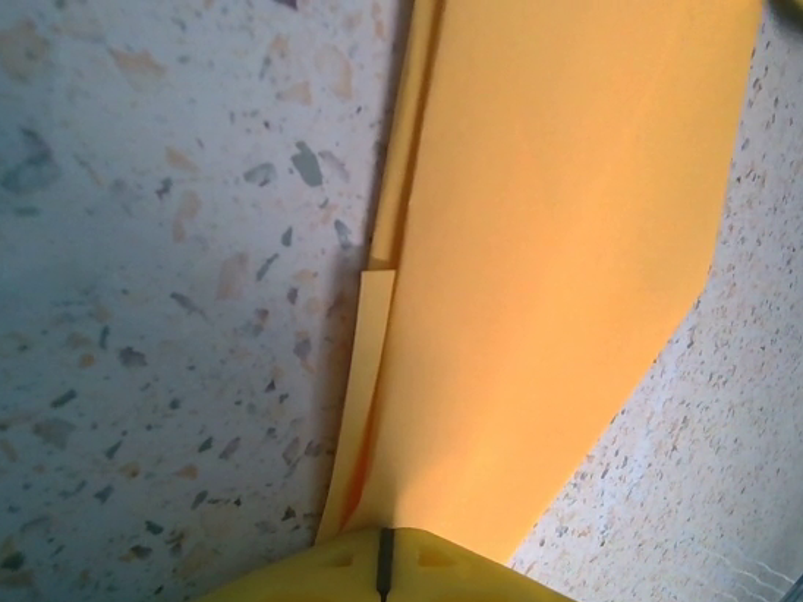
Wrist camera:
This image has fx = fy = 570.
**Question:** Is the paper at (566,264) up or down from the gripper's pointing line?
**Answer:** up

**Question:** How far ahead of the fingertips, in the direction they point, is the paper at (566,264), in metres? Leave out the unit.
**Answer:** 0.025

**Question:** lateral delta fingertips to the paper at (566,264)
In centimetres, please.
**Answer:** right by 3.0

